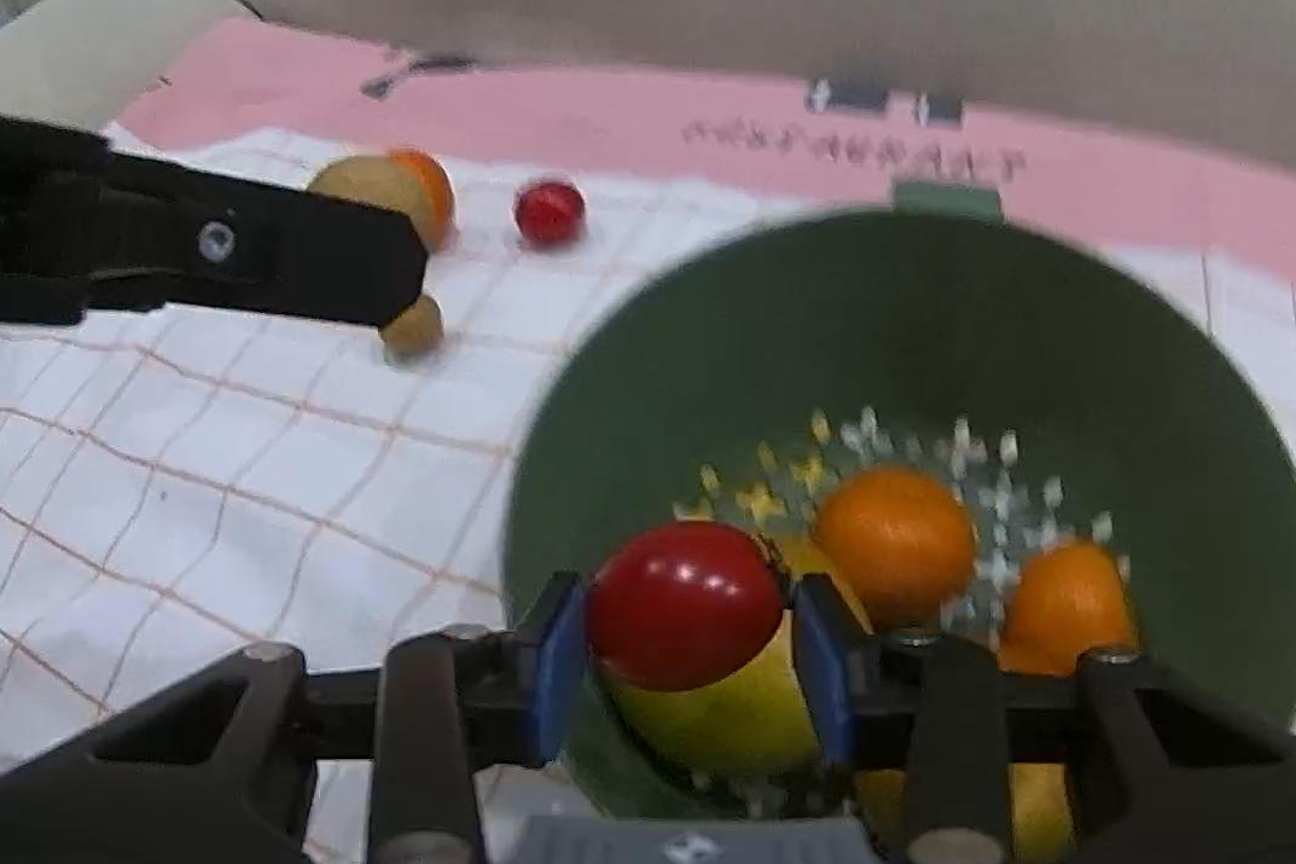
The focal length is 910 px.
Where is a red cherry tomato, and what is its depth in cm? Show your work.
Location: (683, 604)
Edges: (647, 532), (714, 681)
Apparent size = √((714 − 647)² + (681 − 532)²) = 163 px
True size ≈ 2.5 cm
Depth = focal length × true size ÷ apparent size = 910 × 2.5 ÷ 163 = 14.0 cm
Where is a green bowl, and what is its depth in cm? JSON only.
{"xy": [931, 322], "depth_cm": 27.1}
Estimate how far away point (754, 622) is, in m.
0.13
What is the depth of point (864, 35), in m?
0.46
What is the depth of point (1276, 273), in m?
0.34
